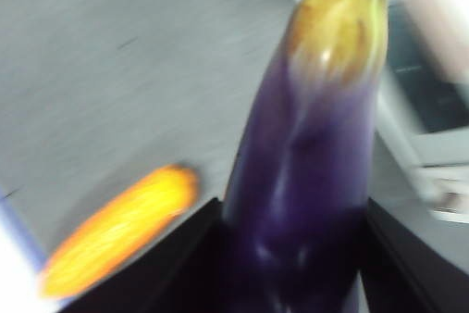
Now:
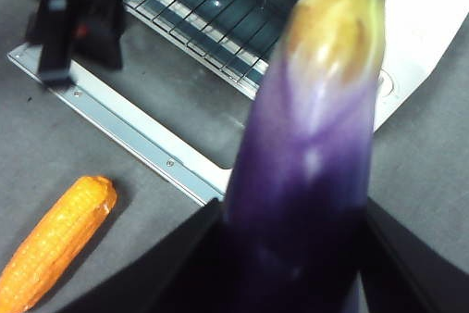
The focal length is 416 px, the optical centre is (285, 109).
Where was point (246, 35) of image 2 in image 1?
hidden
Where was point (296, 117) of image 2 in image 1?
moved
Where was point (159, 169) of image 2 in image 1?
hidden
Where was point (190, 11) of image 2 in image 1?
hidden
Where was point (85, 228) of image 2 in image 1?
[155, 229]
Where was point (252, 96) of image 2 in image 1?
hidden
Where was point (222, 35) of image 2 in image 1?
hidden
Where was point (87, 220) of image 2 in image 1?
[159, 222]
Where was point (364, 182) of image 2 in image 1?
on the gripper
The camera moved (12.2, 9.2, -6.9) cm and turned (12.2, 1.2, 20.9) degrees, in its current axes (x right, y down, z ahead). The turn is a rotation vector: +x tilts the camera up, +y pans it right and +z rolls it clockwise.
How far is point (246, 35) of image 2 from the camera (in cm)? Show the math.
Match in image 1: hidden, so can't triangulate
Depth by eye: about 47.8 cm
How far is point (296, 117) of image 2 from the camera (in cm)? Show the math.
Match in image 1: it moved, so can't triangulate
Depth by eye: about 8.9 cm
